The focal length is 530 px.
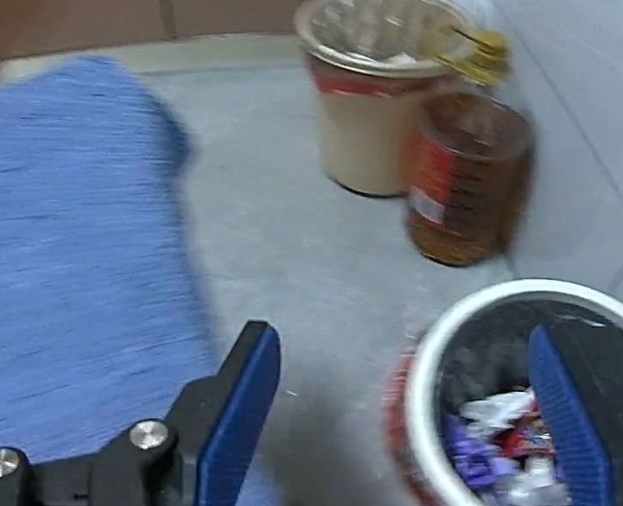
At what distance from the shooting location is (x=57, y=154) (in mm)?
270

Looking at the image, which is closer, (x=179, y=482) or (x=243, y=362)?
(x=179, y=482)

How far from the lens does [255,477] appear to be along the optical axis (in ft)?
0.57

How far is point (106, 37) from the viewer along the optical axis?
41.37 inches

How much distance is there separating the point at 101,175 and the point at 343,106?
539mm

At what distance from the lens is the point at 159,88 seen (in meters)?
1.11

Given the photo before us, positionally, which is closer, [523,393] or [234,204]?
[523,393]

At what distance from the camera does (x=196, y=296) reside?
22.2 centimetres

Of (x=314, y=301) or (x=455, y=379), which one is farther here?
(x=314, y=301)

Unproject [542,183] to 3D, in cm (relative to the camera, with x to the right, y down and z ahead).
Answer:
(30.9, -9.1, 66.1)

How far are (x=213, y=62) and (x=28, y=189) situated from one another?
0.95m

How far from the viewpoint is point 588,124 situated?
516mm

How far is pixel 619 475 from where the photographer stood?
6.5cm

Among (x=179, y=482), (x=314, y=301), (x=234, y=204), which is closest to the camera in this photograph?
(x=179, y=482)

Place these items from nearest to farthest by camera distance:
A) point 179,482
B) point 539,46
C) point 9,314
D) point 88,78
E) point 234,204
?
point 179,482 < point 9,314 < point 88,78 < point 539,46 < point 234,204

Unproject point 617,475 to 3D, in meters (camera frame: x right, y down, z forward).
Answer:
(0.044, 0.035, 0.065)

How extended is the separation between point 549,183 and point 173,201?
0.54 meters

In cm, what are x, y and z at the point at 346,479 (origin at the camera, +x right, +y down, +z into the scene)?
(3.3, 27.7, 60.6)

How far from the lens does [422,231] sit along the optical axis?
0.78m

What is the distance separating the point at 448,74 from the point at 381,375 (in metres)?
0.41

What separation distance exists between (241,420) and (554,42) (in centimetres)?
64.0

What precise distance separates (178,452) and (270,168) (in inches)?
34.83

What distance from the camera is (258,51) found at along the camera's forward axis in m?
1.10
